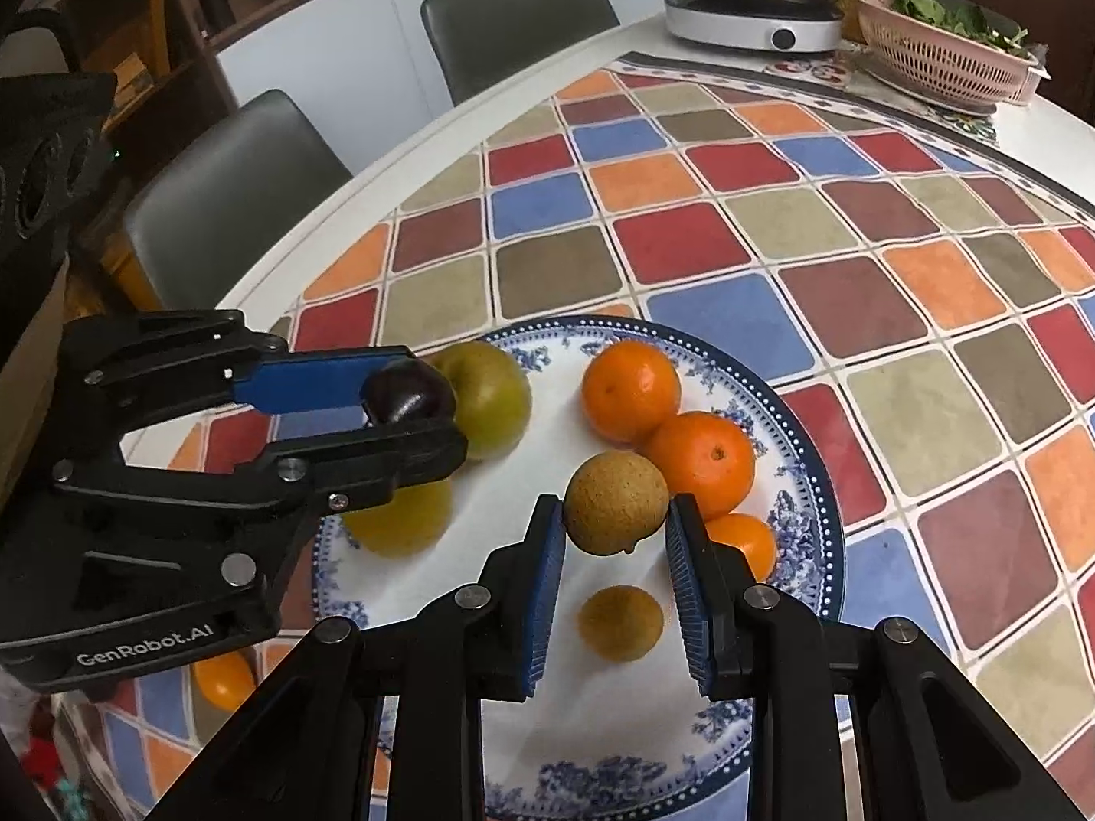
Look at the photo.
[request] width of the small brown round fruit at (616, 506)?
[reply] Roughly 28 mm.
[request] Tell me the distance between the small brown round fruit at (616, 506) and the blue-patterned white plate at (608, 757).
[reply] Roughly 100 mm.
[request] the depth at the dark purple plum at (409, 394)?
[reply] Roughly 118 mm.
